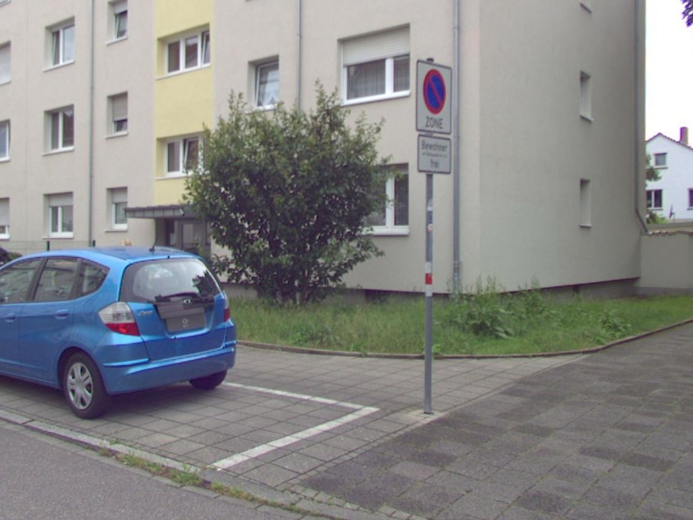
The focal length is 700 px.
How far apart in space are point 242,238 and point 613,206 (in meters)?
12.4

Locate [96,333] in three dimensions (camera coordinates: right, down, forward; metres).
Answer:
(-2.17, 0.63, 5.83)

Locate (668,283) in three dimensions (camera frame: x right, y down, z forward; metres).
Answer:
(9.78, 0.67, 23.27)

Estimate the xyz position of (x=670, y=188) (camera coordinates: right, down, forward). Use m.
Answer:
(22.22, -4.93, 52.39)

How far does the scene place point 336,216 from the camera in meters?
12.3

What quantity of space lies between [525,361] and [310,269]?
425cm

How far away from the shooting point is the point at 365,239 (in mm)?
12205

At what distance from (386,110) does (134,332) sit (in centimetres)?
987

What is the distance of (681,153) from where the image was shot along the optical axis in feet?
171

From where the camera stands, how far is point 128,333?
19.4ft

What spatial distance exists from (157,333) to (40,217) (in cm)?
1810

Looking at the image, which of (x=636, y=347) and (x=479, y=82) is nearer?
(x=636, y=347)

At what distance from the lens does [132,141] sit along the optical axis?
62.9 feet

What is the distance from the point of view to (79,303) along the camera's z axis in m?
6.03

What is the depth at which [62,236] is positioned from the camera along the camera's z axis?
21495mm

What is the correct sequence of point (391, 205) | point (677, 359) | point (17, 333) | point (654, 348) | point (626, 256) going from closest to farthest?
point (17, 333)
point (677, 359)
point (654, 348)
point (391, 205)
point (626, 256)

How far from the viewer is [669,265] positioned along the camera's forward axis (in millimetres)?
23263

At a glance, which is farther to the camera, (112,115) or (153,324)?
(112,115)

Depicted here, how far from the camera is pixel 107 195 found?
1996 centimetres

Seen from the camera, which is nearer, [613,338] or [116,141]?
[613,338]

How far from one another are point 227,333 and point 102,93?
15.7 metres

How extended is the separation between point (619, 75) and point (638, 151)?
2.71 m

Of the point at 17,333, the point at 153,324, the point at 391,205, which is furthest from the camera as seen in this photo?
the point at 391,205
